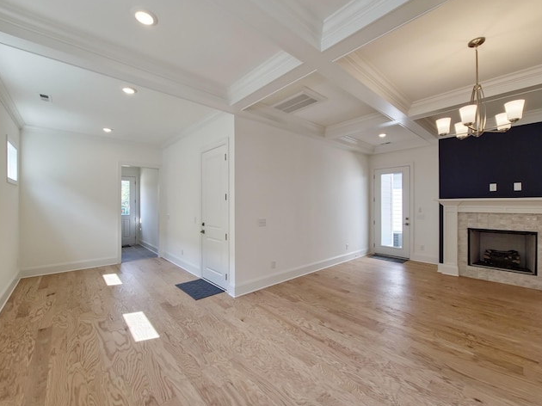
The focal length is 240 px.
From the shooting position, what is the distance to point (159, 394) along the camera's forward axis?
1790 mm

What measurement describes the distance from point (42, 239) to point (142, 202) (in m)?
3.10

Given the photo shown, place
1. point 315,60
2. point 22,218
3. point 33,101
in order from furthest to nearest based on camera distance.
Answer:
point 22,218, point 33,101, point 315,60

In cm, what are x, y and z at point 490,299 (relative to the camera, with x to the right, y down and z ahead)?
(324, 142, 348)

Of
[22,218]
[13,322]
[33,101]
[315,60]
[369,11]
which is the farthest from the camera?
[22,218]

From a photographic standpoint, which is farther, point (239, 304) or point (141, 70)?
point (239, 304)

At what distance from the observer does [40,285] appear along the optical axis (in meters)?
4.05

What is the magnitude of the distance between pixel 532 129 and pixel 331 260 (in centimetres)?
418

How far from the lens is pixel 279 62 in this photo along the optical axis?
2499 mm

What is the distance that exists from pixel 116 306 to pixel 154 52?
3.20 meters

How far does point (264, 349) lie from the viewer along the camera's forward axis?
91.8 inches

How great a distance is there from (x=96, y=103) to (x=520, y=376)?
5.69 metres

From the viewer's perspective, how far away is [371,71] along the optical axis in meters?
2.74

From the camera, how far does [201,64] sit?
2642mm

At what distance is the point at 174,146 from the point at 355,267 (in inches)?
193

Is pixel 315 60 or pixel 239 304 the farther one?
pixel 239 304

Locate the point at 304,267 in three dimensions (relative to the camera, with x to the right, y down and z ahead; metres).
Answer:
(0.67, 1.26, 4.66)

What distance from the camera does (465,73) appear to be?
2846 mm

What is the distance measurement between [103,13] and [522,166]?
617 cm

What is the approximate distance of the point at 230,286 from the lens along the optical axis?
3.65 meters

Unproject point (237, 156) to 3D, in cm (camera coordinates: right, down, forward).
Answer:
(-51, -71, 360)

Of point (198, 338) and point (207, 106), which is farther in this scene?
point (207, 106)

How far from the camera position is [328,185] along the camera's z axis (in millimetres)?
5214
